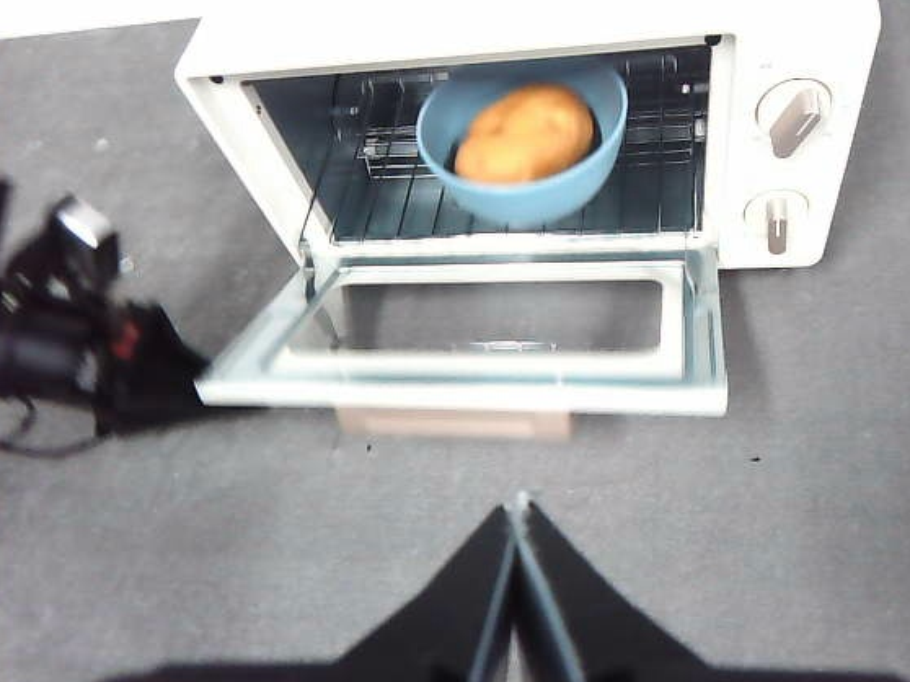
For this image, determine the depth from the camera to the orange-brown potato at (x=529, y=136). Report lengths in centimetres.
42 centimetres from the camera.
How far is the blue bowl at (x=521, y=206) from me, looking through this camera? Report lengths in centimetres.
42 centimetres or so.
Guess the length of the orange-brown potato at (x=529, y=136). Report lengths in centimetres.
8 centimetres.
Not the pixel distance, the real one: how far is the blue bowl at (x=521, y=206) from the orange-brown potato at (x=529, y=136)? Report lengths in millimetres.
~40 millimetres
